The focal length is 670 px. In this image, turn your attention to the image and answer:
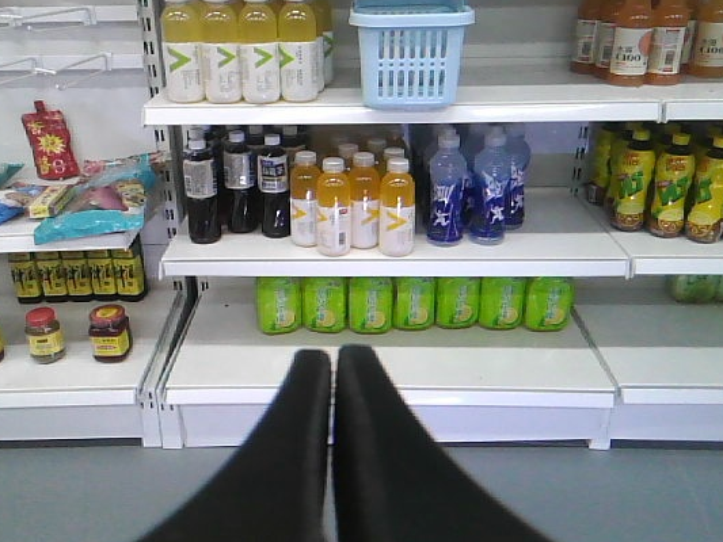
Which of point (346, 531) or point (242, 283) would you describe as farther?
point (242, 283)

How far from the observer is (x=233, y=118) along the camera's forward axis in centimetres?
113.5

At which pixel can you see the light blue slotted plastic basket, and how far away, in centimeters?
[411, 44], 105.2 centimeters

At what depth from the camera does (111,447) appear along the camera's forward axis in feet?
4.578

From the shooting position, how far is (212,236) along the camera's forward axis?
133.0 centimetres

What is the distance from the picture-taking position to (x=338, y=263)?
4.186 ft

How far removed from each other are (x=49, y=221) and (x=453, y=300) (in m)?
0.842

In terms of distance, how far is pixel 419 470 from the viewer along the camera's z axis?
0.263 feet

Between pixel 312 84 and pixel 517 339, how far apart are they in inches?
28.73

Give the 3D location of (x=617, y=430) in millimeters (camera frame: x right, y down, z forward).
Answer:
(516, 320, 1414)

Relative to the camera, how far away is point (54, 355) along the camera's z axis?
1382 millimetres

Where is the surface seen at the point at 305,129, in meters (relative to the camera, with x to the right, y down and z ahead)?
(-0.115, -0.292, 1.365)

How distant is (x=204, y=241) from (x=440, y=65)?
0.579 metres

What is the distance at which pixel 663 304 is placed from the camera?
1614 mm

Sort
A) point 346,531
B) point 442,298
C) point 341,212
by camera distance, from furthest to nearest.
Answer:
1. point 442,298
2. point 341,212
3. point 346,531

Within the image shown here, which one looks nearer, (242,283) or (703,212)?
(703,212)

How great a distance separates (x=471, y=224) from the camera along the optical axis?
4.418 feet
